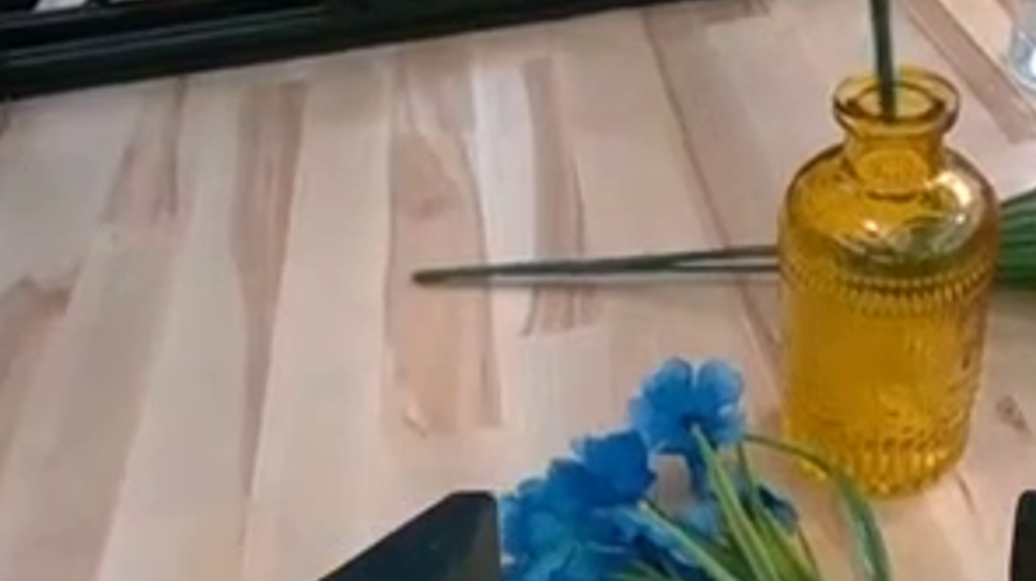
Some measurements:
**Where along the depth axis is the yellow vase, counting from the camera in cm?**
It's about 31.2 cm away.

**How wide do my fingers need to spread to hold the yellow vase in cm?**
roughly 6.0 cm

